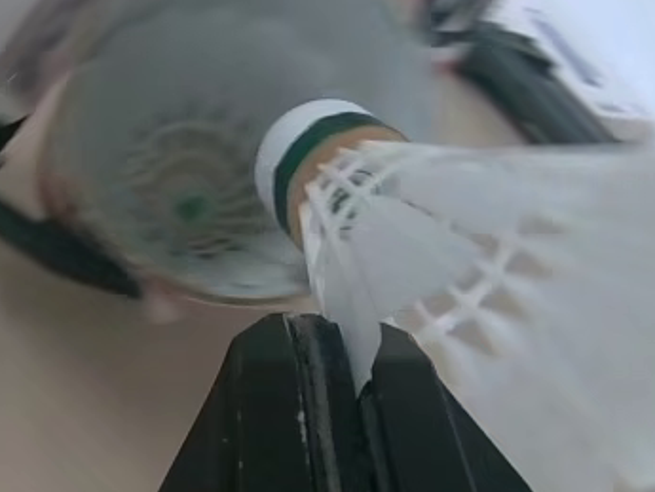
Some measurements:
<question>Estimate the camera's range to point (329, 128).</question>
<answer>Its depth is about 0.130 metres.</answer>
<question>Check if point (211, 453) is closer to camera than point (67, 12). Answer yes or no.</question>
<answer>yes</answer>
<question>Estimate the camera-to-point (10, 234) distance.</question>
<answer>I'd estimate 0.198 metres.</answer>
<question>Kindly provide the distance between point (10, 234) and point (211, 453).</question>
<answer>About 0.153 metres.</answer>
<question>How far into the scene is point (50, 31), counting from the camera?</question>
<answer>Roughly 0.155 metres.</answer>
